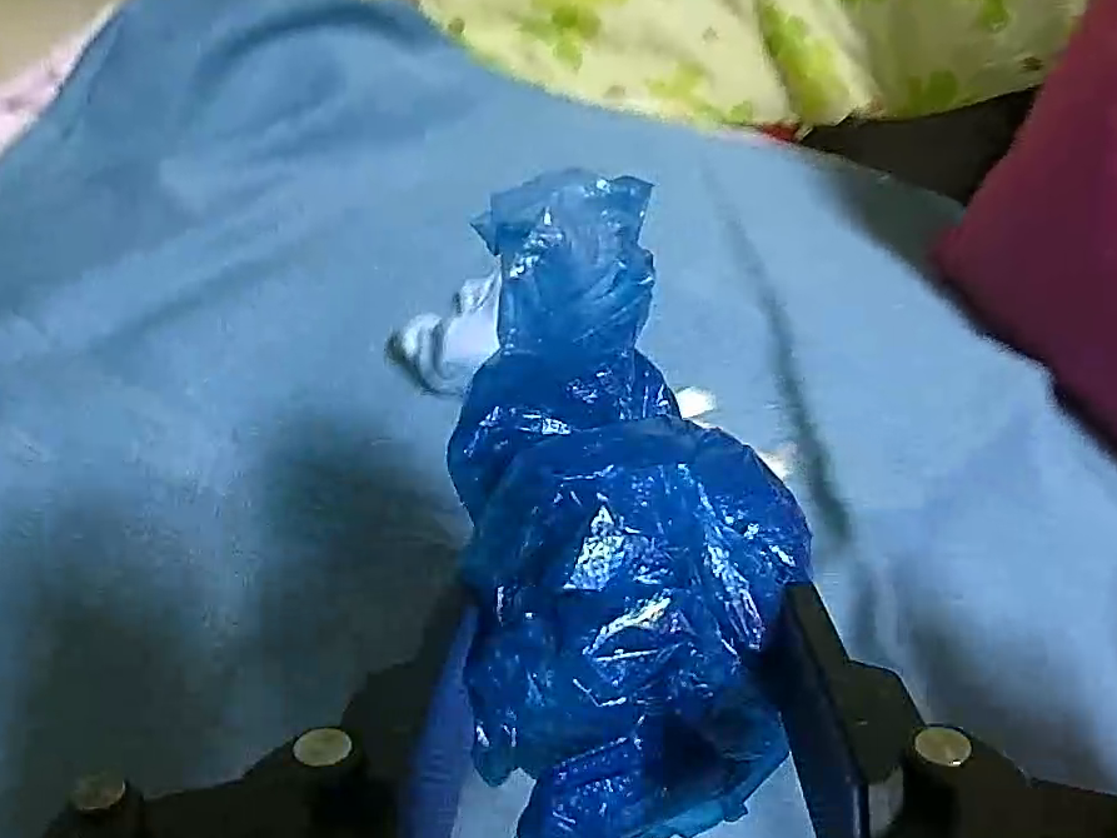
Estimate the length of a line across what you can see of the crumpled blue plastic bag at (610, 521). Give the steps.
Actual size ≈ 5.2 cm
Edge pixels: (472, 532), (800, 508)
Apparent size = √((800 - 472)² + (532 - 508)²) = 329 px
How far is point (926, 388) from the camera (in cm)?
40.6
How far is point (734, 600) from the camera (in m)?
0.107
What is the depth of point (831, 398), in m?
0.368
